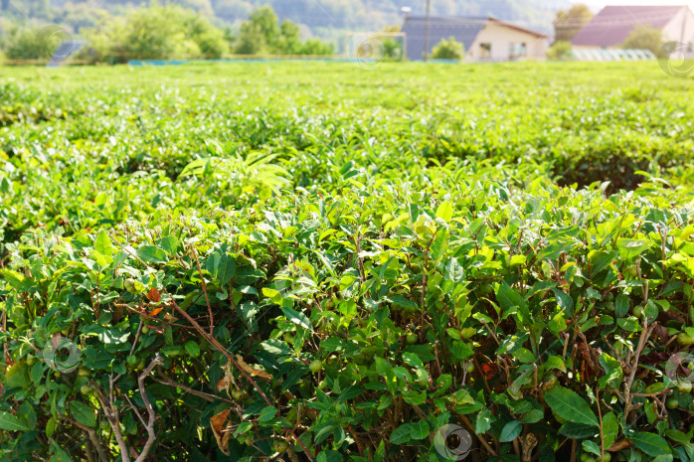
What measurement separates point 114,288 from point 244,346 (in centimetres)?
43

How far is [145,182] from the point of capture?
3.26 meters

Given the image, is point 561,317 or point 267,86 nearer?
point 561,317

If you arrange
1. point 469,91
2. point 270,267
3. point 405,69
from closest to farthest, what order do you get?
point 270,267, point 469,91, point 405,69

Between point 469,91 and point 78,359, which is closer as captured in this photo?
point 78,359

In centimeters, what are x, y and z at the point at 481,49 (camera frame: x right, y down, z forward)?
(1845, -2492, 7511)

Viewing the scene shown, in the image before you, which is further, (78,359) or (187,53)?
(187,53)

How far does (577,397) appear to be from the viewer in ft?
4.39

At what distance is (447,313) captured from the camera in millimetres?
1437

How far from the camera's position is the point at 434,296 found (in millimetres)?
1414

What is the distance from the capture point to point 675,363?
1.41m

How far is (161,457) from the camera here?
71.5 inches

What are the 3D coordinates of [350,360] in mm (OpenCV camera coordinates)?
(9, 349, 1499)

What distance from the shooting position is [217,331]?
161 centimetres

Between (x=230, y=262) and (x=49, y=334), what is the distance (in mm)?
560

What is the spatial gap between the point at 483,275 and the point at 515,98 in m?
7.66

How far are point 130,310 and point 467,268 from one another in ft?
3.08

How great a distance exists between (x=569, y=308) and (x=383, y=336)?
1.56 ft

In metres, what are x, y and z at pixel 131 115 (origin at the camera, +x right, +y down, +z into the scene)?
(-2.20, -1.18, 5.63)

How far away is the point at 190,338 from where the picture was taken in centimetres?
165

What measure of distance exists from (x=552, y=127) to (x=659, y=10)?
66483 millimetres

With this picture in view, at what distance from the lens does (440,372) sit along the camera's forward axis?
1440 mm

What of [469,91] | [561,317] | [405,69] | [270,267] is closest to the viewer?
[561,317]
